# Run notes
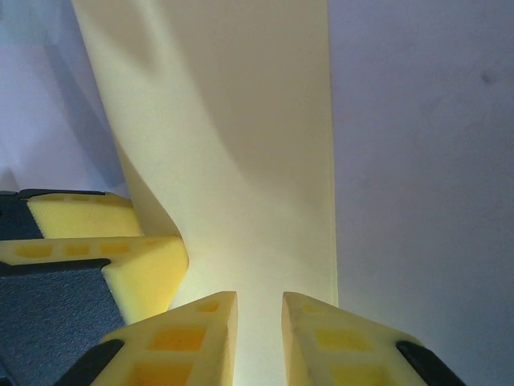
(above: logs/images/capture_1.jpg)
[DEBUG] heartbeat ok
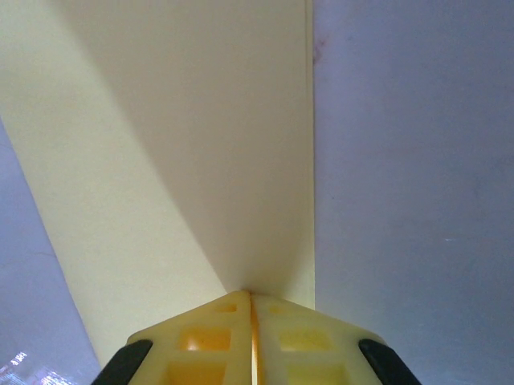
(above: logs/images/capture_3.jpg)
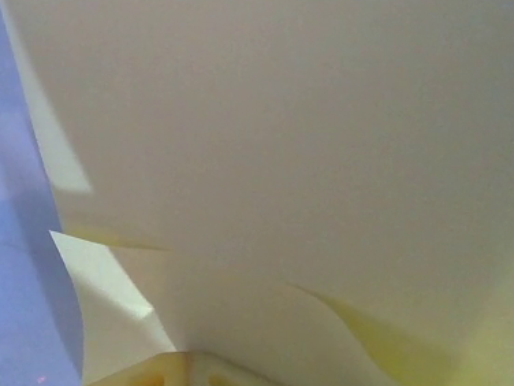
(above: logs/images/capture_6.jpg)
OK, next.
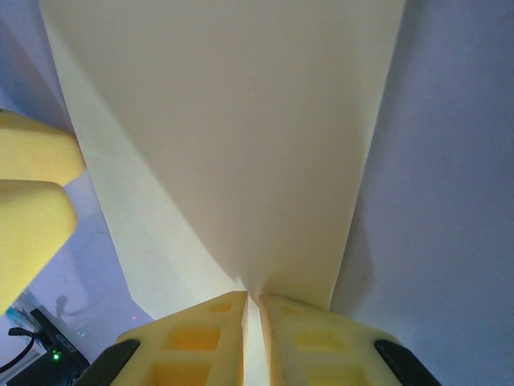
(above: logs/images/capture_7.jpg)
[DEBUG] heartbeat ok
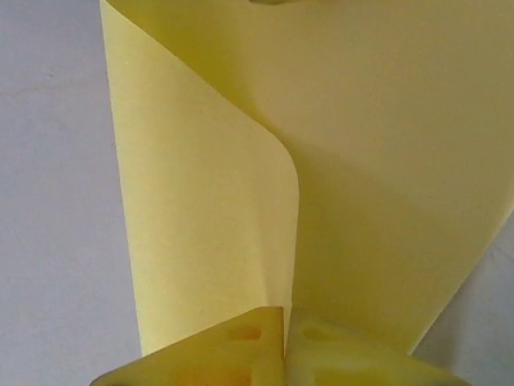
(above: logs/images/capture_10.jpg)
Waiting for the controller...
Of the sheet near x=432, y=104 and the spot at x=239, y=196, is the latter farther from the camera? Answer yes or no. yes
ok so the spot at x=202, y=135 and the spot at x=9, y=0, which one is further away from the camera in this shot the spot at x=9, y=0
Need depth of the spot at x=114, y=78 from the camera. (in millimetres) 122 millimetres
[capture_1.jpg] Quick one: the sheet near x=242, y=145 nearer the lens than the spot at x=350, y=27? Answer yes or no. no
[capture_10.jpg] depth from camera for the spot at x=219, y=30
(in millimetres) 105 millimetres
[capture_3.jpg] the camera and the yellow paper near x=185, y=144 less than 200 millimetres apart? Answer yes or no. yes
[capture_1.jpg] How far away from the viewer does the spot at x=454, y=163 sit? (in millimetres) 58 millimetres
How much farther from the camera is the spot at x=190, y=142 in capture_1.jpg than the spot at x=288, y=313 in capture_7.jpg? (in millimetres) 39 millimetres
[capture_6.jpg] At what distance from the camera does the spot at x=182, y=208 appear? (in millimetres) 91 millimetres
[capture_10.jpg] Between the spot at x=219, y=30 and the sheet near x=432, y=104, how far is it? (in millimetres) 48 millimetres
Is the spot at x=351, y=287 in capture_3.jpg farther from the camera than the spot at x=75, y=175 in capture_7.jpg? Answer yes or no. no
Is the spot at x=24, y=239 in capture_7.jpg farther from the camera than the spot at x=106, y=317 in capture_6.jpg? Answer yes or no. no
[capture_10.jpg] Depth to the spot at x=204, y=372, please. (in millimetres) 74 millimetres
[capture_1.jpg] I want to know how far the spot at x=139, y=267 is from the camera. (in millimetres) 101 millimetres
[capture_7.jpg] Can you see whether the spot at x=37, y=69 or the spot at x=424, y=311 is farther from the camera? the spot at x=37, y=69
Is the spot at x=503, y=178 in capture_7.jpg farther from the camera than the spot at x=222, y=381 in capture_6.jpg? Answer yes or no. no
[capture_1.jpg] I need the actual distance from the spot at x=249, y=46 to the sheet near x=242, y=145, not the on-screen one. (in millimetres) 28 millimetres
